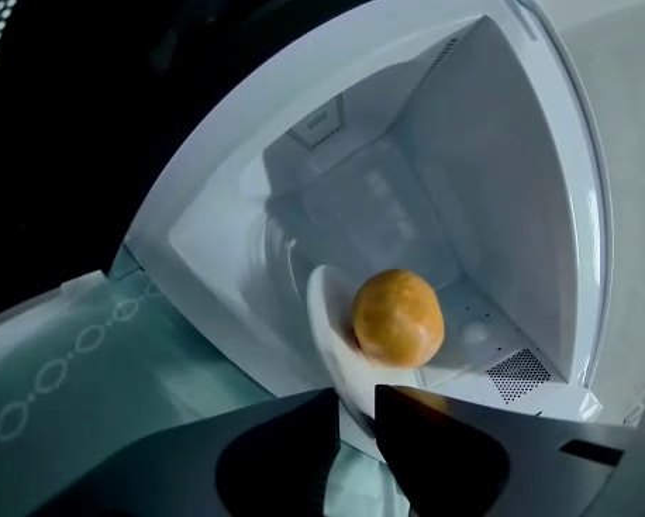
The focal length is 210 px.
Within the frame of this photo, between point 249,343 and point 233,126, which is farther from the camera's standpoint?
point 249,343

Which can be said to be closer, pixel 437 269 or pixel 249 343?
pixel 249 343

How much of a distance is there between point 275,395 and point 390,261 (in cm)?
29.3

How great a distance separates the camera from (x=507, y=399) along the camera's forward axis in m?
0.135

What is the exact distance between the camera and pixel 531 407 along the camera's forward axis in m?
0.113

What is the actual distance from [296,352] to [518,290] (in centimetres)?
24.5

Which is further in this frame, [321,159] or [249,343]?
[321,159]

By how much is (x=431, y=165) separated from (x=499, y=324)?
0.231m

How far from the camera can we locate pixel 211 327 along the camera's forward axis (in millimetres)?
126

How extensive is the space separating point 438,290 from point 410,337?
0.298 m

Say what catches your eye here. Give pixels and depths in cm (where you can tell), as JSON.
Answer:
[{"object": "round orange-yellow food", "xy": [399, 317], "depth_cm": 11.5}, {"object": "white plate", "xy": [328, 326]}, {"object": "pale patterned cloth", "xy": [44, 368]}]

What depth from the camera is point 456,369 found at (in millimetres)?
203

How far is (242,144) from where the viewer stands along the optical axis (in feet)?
0.306

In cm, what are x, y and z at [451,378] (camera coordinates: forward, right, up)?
(19.9, 15.2, -14.1)

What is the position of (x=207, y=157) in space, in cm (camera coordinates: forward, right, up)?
(9.1, -5.3, 4.7)

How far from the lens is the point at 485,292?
0.267 m

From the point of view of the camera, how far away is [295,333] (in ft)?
0.479

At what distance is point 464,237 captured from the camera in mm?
275
